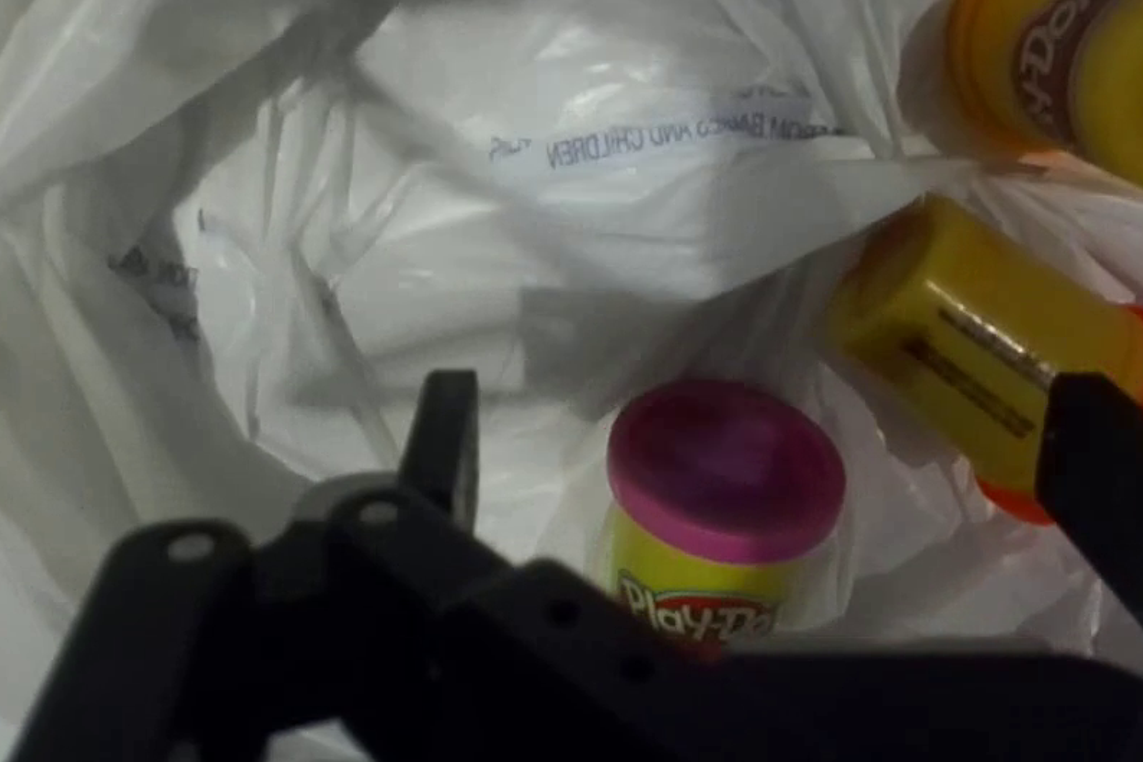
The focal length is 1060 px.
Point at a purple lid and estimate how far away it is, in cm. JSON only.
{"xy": [723, 467], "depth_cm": 22.2}
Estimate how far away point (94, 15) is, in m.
0.157
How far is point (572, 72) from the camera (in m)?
0.212
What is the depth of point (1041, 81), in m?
0.185
